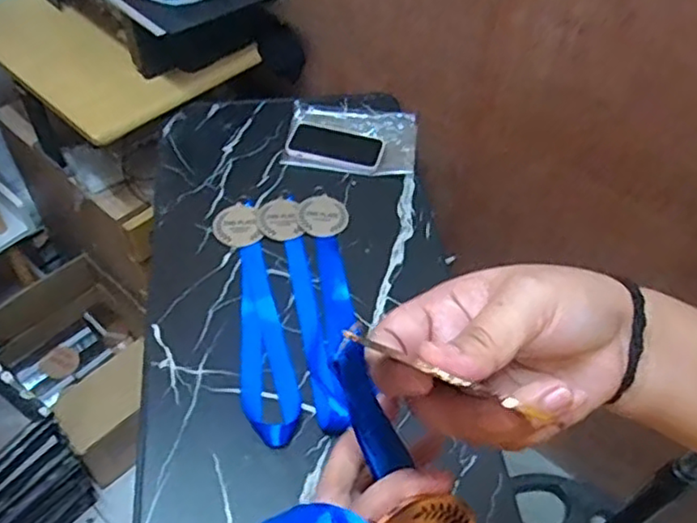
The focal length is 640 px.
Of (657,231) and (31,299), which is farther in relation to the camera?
(31,299)

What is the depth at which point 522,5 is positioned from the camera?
2.973ft

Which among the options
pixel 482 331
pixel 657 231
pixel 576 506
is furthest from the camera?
pixel 576 506

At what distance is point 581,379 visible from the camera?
0.288m

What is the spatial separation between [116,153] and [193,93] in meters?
0.222

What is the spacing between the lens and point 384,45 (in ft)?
3.653

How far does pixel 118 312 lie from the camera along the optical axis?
1522 millimetres

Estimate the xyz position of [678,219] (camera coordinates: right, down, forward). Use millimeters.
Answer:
(484, -61, 944)

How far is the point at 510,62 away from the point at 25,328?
44.86 inches

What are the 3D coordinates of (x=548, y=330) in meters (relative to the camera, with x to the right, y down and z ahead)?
(0.081, 0.028, 0.262)

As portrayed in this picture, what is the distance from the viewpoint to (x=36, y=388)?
4.556ft

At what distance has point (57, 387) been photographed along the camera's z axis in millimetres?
1386

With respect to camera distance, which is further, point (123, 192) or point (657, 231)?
point (123, 192)

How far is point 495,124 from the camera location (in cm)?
106.7

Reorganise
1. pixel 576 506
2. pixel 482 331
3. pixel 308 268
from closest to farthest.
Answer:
pixel 482 331, pixel 308 268, pixel 576 506

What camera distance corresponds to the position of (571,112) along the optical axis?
95.7 centimetres

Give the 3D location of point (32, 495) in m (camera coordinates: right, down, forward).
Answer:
(-0.591, 0.437, 1.206)

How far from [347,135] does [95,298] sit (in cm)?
82.2

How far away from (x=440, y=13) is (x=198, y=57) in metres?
0.430

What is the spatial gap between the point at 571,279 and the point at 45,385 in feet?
4.491

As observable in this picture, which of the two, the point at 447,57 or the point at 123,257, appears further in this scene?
the point at 123,257

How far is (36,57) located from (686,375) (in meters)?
1.173

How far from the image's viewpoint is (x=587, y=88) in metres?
0.912
